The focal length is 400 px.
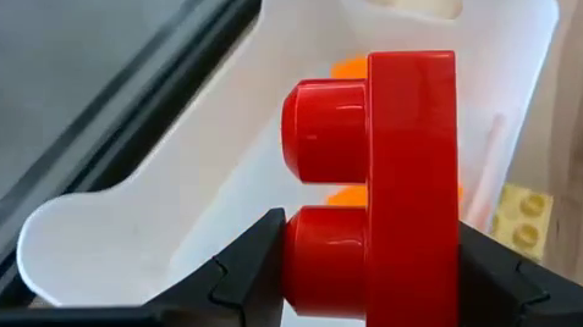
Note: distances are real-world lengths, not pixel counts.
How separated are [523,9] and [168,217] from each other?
184 millimetres

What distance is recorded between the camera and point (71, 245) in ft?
0.463

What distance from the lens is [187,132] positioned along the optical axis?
186 mm

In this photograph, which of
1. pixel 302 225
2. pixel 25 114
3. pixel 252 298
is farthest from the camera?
pixel 25 114

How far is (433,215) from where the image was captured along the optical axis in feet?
0.256

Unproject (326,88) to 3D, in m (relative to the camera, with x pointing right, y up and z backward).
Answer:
(0.008, 0.017, -0.091)

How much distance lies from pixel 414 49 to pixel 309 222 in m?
0.153

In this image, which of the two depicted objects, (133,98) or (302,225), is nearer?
(302,225)

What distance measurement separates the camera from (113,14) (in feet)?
6.027

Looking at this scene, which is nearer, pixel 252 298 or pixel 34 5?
pixel 252 298

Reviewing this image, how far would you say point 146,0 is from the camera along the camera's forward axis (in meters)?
1.850

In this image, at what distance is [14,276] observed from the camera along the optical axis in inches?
7.95

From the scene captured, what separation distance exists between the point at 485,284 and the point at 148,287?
0.506 ft

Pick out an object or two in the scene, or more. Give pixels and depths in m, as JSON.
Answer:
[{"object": "white tub", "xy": [170, 225], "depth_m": 0.195}, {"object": "red block", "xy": [396, 195], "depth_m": 0.079}]

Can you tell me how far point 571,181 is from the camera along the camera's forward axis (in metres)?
0.188

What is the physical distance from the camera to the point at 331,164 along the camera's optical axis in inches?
3.54

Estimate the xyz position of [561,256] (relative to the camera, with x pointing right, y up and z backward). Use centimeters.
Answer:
(12.3, -4.3, -17.2)

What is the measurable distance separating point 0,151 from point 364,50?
1.675 metres
